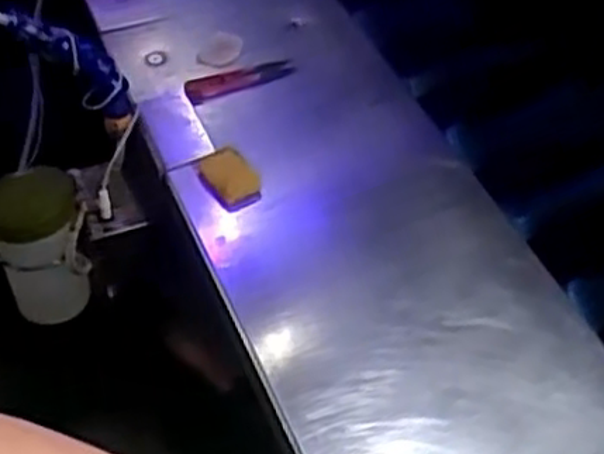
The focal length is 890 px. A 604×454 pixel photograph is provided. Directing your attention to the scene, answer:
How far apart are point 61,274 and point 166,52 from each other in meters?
0.225

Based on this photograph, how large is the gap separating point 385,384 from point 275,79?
320mm

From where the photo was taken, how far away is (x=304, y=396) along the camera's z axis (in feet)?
1.998

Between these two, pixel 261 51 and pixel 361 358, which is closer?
pixel 361 358

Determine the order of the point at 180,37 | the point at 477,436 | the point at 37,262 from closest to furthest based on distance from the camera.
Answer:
the point at 477,436 → the point at 37,262 → the point at 180,37

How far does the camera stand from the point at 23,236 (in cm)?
74.8

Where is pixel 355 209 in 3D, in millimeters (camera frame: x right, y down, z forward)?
(45, -15, 748)

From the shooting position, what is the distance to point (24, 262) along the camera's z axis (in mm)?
761

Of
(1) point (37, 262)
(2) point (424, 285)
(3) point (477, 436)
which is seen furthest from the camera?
(1) point (37, 262)

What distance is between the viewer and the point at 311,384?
616 mm

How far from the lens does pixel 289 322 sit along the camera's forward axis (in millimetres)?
670

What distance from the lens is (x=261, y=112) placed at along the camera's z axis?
0.793 meters

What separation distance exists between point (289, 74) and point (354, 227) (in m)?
0.171

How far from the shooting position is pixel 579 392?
619 mm

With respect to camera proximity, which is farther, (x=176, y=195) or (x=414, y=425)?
(x=176, y=195)

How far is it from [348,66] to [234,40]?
0.372ft

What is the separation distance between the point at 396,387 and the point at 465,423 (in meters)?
0.051

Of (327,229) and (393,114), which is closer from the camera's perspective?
(327,229)

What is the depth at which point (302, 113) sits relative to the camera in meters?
0.807

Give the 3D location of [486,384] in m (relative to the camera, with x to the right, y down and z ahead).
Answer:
(0.126, 0.107, 0.615)

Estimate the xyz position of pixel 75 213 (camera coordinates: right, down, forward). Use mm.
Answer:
(-192, -12, 763)

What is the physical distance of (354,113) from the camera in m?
0.820

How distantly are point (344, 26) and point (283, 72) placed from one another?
9.2 cm
